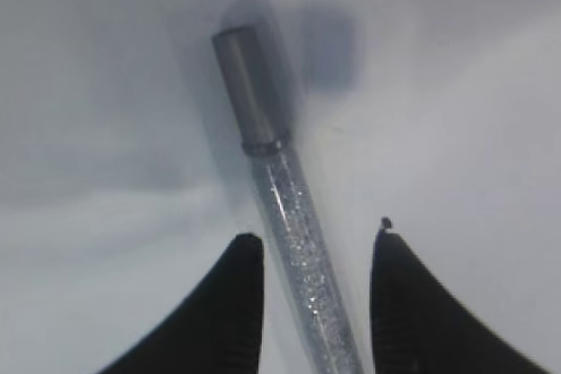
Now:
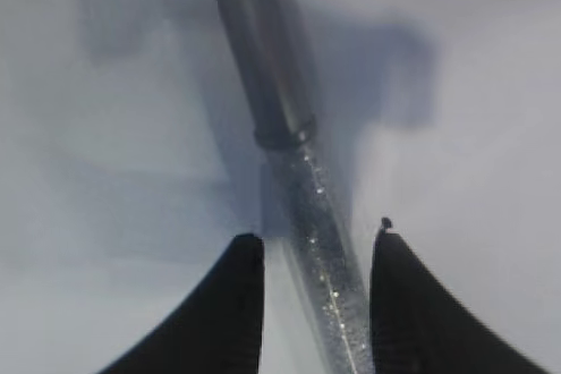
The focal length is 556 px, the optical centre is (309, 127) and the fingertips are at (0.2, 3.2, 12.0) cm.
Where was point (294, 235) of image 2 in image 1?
[279, 228]
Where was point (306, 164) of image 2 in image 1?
[283, 168]
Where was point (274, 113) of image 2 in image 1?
[257, 129]
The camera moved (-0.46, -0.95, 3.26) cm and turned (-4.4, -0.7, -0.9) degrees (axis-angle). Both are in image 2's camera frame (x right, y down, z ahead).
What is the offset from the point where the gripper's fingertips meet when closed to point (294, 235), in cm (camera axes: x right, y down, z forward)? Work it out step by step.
In image 1: (279, 228)
Lens distortion: small
Without the rotation = (279, 228) rotated by (4.4, 0.7, 0.9) degrees = (285, 184)
Parallax in y = 184 - 235 = -51 px
Pixels from centre = 184 - 127 = 57 px
Depth = (focal length × move down - pixels from centre × move ahead) / parallax = (556 × (-0.95) - 57 × 3.26) / (-51) = (-528.2 - 185.82) / (-51) = -714.02 / (-51) = 14.0 cm
Right of the camera = (x - centre x) × depth / focal length = (294 - 309) × 14.0 / 556 = -0.4 cm
Down from the camera = (y - centre y) × depth / focal length = (235 - 127) × 14.0 / 556 = 2.7 cm
Offset = (right, down, depth) - fingertips = (-0.4, 2.7, 14.0) - (0.2, 3.2, 12.0) = (-0.6, -0.5, 2.0) cm
Between the fingers? no
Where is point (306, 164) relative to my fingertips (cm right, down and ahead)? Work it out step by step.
In image 1: (283, 168)
Lens distortion: small
Without the rotation = (283, 168) rotated by (4.4, 0.7, 0.9) degrees = (290, 125)
Parallax in y = 125 - 164 = -39 px
Pixels from centre = 125 - 127 = -2 px
Depth = (focal length × move down - pixels from centre × move ahead) / parallax = (556 × (-0.95) - (-2) × 3.26) / (-39) = (-528.2 - (-6.52)) / (-39) = -521.68 / (-39) = 13.4 cm
Right of the camera = (x - centre x) × depth / focal length = (306 - 309) × 13.4 / 556 = -0.1 cm
Down from the camera = (y - centre y) × depth / focal length = (164 - 127) × 13.4 / 556 = 0.9 cm
Offset = (right, down, depth) - fingertips = (-0.1, 0.9, 13.4) - (0.2, 3.2, 12.0) = (-0.3, -2.3, 1.4) cm
Between the fingers? no
